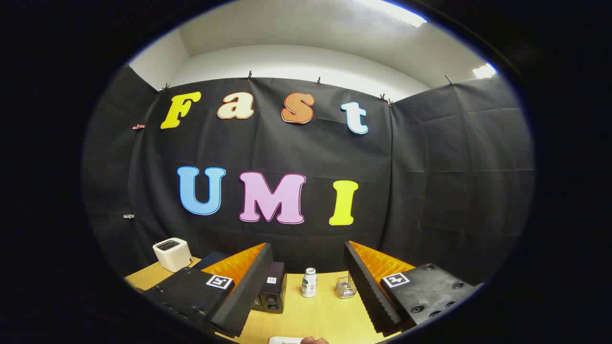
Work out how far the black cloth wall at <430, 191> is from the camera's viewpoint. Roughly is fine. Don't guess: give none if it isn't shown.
The estimated depth of the black cloth wall at <430, 191> from the camera is 72 centimeters.
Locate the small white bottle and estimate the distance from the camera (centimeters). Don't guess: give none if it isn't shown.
<309, 282>, 46 centimeters
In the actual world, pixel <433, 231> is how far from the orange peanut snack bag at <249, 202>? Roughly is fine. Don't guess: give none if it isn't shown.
none
